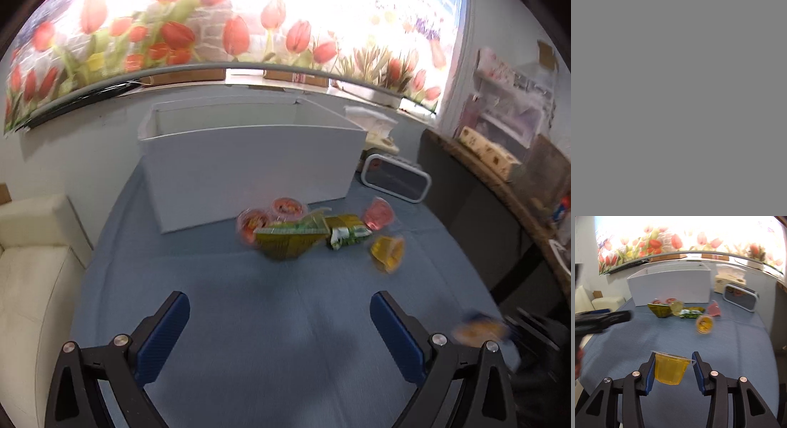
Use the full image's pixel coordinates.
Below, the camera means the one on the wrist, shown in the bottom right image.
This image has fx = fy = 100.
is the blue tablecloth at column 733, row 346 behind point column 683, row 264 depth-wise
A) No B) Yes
A
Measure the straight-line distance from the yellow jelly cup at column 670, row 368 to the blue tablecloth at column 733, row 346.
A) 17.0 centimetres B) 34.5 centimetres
A
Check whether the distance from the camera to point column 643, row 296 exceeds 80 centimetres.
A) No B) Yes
A
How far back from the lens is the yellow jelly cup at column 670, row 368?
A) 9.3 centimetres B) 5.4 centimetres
A
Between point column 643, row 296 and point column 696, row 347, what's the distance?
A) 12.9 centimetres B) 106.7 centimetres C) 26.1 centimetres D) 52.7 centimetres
C
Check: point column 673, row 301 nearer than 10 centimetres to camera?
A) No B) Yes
A
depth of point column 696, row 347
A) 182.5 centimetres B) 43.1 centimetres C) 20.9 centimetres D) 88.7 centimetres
C
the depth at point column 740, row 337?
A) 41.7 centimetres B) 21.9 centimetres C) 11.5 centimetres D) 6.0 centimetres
B
